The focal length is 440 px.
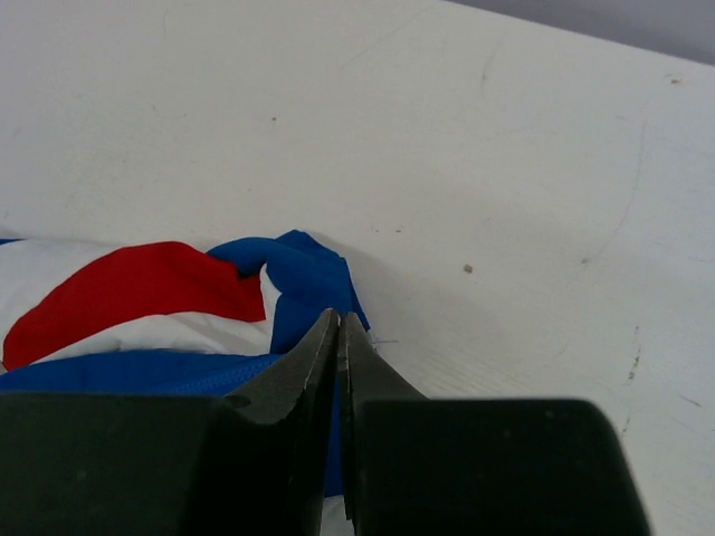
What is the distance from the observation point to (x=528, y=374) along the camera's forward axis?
10.35 inches

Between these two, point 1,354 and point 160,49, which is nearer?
point 1,354

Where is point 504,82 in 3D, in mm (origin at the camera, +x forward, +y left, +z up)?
(338, -114, 150)

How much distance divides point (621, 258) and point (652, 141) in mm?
92

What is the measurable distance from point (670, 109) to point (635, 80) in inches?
1.33

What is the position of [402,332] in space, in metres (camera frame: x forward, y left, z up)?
(0.286, -0.029, -0.038)

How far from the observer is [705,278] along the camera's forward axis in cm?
26.2

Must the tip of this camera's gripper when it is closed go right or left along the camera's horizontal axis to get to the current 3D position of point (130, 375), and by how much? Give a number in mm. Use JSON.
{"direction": "left", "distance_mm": 118}

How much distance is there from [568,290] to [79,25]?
549mm

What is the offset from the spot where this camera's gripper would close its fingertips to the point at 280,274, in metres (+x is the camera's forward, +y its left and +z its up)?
(0.071, 0.032, 0.017)

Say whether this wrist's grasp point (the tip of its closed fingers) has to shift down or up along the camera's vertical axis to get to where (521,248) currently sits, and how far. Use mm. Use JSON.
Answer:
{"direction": "up", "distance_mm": 34}

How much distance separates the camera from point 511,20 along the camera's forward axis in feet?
1.171

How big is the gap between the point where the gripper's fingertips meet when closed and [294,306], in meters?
0.060

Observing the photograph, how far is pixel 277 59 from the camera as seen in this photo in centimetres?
39.2

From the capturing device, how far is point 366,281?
11.92 inches

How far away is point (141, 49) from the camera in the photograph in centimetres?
43.3

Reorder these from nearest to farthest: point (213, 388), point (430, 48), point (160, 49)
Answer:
1. point (213, 388)
2. point (430, 48)
3. point (160, 49)

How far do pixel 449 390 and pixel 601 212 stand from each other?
15.5cm

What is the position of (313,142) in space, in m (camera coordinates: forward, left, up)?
(0.353, 0.036, 0.107)

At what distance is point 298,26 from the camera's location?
40.2cm

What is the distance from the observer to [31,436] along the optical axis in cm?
3.2

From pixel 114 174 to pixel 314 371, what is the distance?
0.372 meters

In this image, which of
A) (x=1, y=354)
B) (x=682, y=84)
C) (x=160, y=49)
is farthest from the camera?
(x=160, y=49)

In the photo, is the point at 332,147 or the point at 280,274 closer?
the point at 280,274

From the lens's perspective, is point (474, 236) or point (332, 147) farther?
point (332, 147)

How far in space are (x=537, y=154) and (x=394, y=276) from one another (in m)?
0.136

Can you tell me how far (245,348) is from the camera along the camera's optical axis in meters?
0.240
